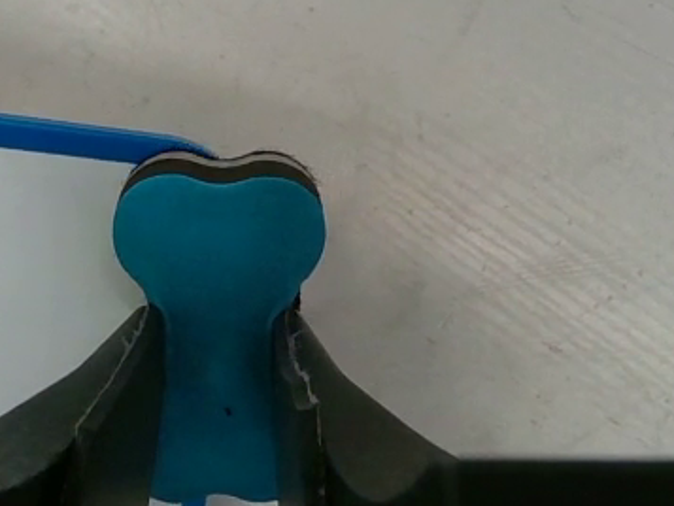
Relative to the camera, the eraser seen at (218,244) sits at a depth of 0.133 meters.
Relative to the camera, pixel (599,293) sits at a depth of 0.214 meters.
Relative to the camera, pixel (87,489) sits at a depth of 0.071 meters.
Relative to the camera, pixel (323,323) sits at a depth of 0.221 meters.
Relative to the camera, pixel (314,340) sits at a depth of 0.127 meters.
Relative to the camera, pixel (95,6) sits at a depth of 0.232 meters.
